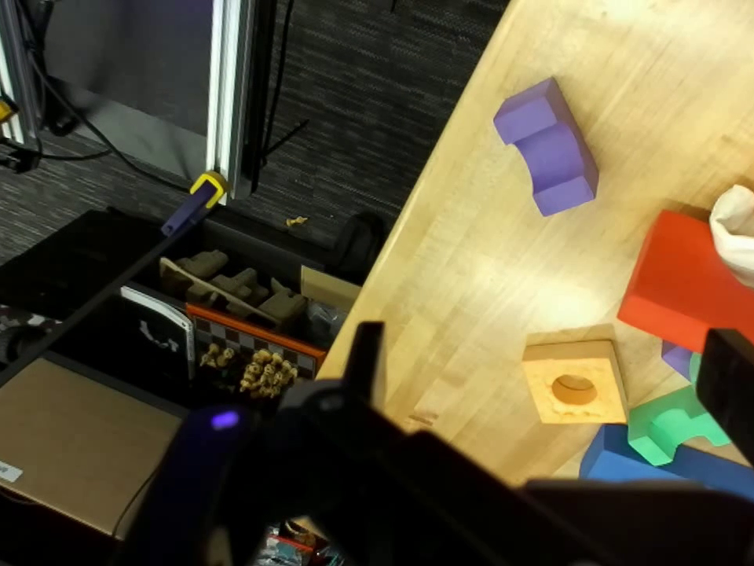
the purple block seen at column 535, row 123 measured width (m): 0.040
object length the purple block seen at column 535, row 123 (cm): 8.0
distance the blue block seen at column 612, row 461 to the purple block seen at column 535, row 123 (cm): 32.6
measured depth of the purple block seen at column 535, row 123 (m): 0.354
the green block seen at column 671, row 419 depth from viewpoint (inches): 19.4
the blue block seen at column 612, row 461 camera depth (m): 0.524
